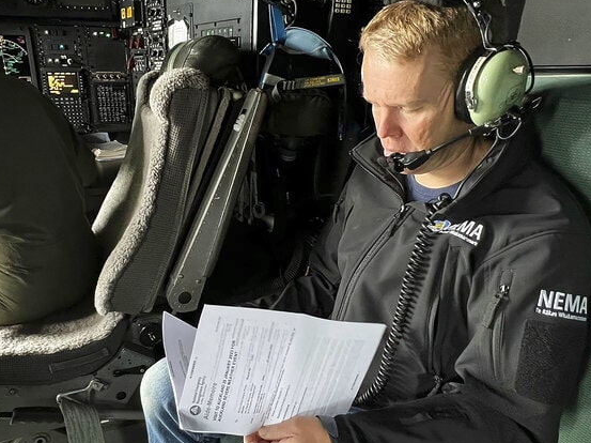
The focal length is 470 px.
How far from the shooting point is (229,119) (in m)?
1.09

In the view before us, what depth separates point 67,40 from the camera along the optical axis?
7.23 feet

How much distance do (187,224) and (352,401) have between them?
575 mm

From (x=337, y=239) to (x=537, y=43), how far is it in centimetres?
67

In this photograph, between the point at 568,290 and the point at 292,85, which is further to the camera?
the point at 292,85

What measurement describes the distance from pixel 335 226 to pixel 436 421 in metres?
0.49

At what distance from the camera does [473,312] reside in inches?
30.8

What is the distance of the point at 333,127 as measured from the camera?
4.69 ft

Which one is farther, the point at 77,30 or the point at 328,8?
the point at 77,30

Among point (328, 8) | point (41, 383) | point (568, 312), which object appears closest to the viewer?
point (568, 312)

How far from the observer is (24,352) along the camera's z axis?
3.38ft

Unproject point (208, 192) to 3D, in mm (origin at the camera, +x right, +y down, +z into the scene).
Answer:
(-211, -67, 1085)

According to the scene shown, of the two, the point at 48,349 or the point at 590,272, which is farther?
the point at 48,349

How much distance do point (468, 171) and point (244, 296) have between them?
678 mm

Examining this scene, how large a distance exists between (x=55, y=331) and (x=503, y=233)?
42.2 inches

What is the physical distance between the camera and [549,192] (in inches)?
31.0

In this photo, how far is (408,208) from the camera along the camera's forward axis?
0.88 metres

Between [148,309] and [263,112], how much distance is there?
55 cm

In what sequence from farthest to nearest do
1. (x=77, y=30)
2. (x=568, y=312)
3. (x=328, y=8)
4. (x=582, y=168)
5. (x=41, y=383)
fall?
1. (x=77, y=30)
2. (x=328, y=8)
3. (x=41, y=383)
4. (x=582, y=168)
5. (x=568, y=312)

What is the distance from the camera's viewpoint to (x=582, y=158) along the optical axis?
86 centimetres

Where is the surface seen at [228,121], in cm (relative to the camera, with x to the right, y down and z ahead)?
(-17, -23, 109)

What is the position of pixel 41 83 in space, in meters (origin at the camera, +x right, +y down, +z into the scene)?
(-1.26, -0.67, 2.17)

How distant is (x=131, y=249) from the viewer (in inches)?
40.4
